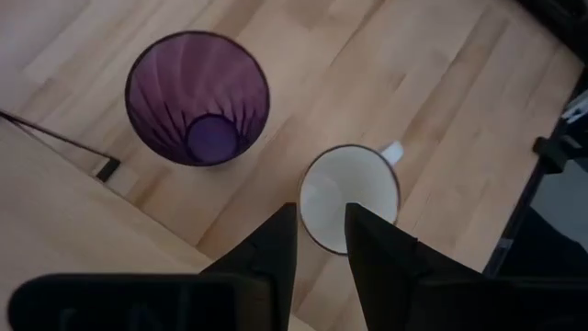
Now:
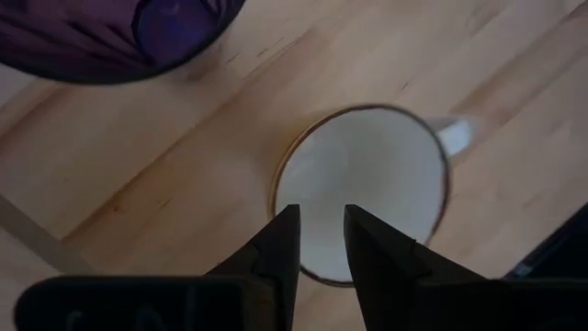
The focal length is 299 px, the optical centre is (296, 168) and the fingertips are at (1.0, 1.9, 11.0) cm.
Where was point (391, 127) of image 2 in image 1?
[356, 158]
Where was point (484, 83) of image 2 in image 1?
[416, 117]
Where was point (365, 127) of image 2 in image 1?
[341, 162]
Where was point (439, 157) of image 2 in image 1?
[388, 169]
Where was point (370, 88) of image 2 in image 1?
[339, 140]
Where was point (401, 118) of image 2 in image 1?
[358, 150]
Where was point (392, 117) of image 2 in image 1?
[350, 151]
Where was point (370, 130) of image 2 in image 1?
[344, 163]
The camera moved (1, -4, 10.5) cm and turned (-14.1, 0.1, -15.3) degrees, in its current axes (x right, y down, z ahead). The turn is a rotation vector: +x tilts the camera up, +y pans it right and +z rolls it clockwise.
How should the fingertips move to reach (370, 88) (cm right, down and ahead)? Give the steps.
Match in image 1: (339, 140)
Lens distortion: small, but the parallax is too slight for a reliable depth
Estimated depth ~ 25.2 cm
Right of the camera = (x - centre x) * depth / focal length = (370 - 296) * 25.2 / 299 = 6.2 cm
Down from the camera = (y - centre y) * depth / focal length = (88 - 168) * 25.2 / 299 = -6.7 cm
Offset = (right, down, depth) - fingertips = (6.2, -6.7, 25.2) - (1.0, 1.9, 11.0) = (5.2, -8.6, 14.2) cm
Between the fingers? no
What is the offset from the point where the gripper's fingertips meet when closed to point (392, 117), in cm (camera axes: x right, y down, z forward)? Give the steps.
Match in image 1: (350, 151)
Lens distortion: small
With the camera's turn undone = (350, 151) rotated by (14.1, -0.1, 15.3) degrees = (364, 91)
Shift in x = 364 - 392 = -28 px
Pixels from centre = 364 - 296 = 68 px
Depth = (focal length * move right - pixels from centre * move ahead) / shift = (299 * 1 - 68 * 10.5) / (-28) = (299 - 714) / (-28) = -415 / (-28) = 14.8 cm
Right of the camera = (x - centre x) * depth / focal length = (392 - 296) * 14.8 / 299 = 4.8 cm
Down from the camera = (y - centre y) * depth / focal length = (117 - 168) * 14.8 / 299 = -2.5 cm
Offset = (right, down, depth) - fingertips = (4.8, -2.5, 14.8) - (1.0, 1.9, 11.0) = (3.8, -4.4, 3.8) cm
Between the fingers? no
